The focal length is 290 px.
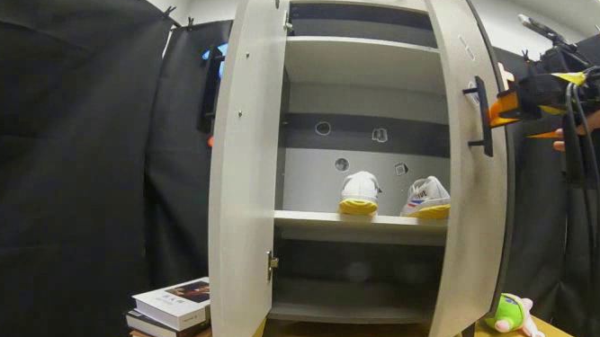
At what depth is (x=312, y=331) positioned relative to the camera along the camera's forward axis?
553 millimetres

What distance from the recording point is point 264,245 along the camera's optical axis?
1.451 ft

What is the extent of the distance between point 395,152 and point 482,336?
0.585 metres

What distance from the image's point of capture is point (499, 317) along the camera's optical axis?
0.463 metres

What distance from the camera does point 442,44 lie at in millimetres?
382

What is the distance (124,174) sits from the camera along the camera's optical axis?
88.6 centimetres

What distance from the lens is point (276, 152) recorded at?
1.742 ft

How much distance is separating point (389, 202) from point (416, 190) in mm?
238

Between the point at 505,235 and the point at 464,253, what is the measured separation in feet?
0.658

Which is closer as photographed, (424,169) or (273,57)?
(273,57)

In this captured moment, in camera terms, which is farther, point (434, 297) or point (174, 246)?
point (174, 246)

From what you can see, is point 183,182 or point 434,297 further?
point 183,182

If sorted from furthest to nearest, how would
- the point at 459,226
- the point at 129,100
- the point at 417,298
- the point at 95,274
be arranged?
the point at 129,100
the point at 95,274
the point at 417,298
the point at 459,226

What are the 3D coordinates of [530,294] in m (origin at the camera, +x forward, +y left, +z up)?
(0.847, -1.031, -0.552)

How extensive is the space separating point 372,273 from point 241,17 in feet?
2.370

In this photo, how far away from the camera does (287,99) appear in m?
0.736

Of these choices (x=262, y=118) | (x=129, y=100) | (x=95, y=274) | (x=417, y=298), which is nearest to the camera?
(x=262, y=118)

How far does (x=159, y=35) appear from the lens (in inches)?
41.18

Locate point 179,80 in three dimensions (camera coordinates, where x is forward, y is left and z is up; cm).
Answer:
(109.4, 49.5, 44.6)

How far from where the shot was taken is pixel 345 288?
605mm

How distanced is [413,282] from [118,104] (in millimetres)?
1161

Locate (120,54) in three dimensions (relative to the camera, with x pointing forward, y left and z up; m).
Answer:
(0.840, 0.648, 0.529)

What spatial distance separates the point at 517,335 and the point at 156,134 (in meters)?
1.372
